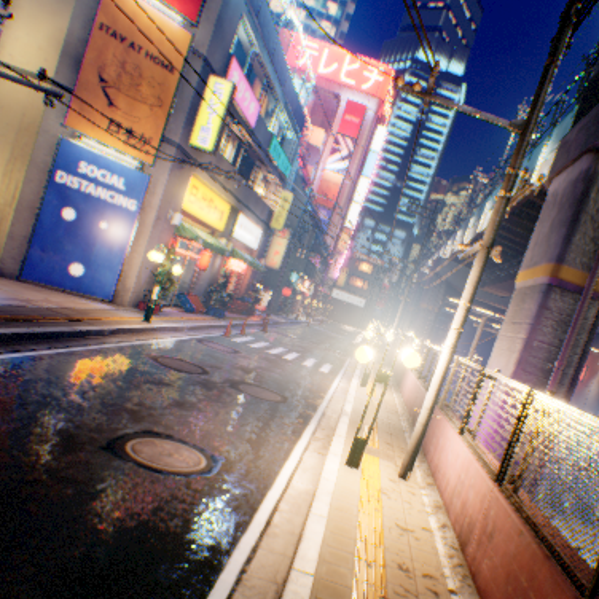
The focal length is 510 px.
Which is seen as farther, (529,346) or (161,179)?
(161,179)

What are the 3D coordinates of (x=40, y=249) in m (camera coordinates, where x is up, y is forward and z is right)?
(1.35, 16.69, -7.55)

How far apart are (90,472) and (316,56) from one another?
70.1 metres

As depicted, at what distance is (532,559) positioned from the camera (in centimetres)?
397

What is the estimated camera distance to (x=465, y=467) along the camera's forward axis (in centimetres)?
696

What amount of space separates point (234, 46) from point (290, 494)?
65.3 feet

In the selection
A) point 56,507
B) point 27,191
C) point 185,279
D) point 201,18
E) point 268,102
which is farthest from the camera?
point 268,102

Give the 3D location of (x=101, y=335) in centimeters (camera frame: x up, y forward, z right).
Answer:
(-98, 1333, -477)

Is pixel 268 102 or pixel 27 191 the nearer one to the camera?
pixel 27 191

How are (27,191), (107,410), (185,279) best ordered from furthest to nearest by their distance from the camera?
(185,279)
(27,191)
(107,410)

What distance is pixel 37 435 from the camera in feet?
21.1

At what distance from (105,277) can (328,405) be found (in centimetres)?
886

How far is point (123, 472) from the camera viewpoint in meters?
6.07

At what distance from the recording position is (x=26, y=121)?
16437 millimetres

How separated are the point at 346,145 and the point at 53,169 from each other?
53.7 meters

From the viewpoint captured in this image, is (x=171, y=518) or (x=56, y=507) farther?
(x=171, y=518)

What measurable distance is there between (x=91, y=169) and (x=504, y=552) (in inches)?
637

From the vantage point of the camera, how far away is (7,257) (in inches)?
648

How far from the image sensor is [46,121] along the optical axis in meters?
16.4

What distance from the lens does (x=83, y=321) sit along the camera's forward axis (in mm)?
13603

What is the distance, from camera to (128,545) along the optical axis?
4601 mm

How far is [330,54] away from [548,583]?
71939mm

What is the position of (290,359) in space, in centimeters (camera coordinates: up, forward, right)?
(-250, 2072, -26)
